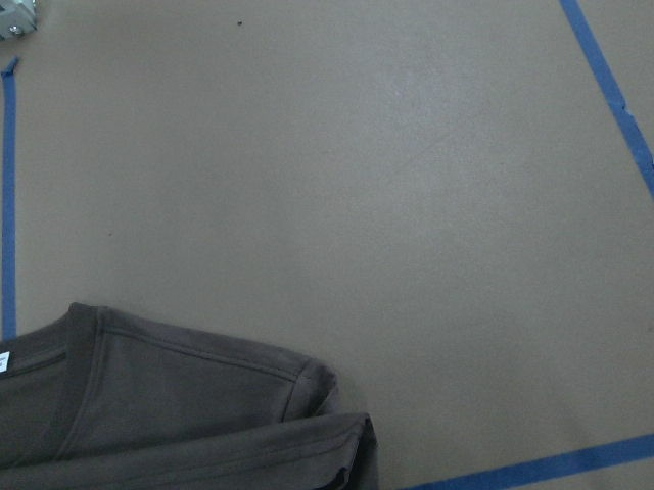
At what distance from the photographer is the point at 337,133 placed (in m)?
0.306

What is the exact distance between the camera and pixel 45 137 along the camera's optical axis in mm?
343

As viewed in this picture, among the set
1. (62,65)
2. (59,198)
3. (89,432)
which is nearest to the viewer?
(89,432)

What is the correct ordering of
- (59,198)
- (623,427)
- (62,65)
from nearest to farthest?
(623,427)
(59,198)
(62,65)

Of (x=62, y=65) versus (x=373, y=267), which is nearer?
(x=373, y=267)

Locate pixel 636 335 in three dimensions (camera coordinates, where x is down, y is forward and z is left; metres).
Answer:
(0.047, 0.242, -0.158)

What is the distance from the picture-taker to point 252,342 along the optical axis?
0.273 metres

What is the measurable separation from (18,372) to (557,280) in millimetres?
322

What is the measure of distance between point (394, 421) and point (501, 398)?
0.056m

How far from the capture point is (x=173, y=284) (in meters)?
0.293

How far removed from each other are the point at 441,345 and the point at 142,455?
177 mm

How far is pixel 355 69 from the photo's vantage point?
31.8 cm

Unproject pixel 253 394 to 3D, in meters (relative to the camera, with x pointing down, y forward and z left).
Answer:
(0.084, 0.264, 0.042)

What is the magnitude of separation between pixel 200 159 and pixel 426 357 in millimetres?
192

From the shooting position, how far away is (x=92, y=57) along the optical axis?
359 millimetres

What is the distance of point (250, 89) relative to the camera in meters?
0.327

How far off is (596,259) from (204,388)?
0.229m

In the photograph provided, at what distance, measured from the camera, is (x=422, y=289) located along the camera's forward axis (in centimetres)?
26.7

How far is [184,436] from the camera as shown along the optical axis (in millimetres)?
263

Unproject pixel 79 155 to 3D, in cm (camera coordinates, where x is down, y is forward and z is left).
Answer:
(-6.2, 33.3, 17.6)

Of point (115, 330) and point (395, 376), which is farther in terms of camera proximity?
point (115, 330)

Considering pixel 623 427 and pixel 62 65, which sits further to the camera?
pixel 62 65

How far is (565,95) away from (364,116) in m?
0.123
